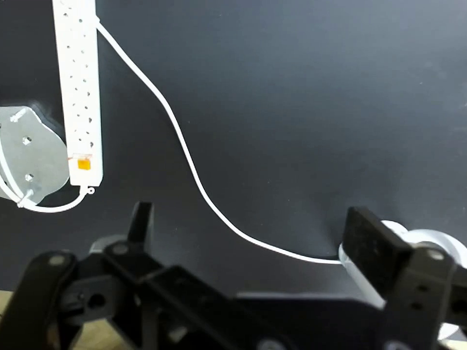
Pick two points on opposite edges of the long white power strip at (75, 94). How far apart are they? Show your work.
Physical span ≈ 5.8 cm
Edge pixels: (62, 96), (99, 93)
Span in the image = sqrt((99 - 62)^2 + (96 - 93)^2) = 37 px
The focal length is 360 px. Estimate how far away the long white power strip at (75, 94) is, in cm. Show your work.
Distance from the camera = focal length * physical span / span in the image = 360 * 5.8 / 37 = 56.4 cm
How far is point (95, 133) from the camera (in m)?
0.573
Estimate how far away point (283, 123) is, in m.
0.597
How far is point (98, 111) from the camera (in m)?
0.577
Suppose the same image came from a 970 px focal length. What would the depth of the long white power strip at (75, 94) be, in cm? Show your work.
Distance from the camera = focal length * physical span / span in the image = 970 * 5.8 / 37 = 152.1 cm
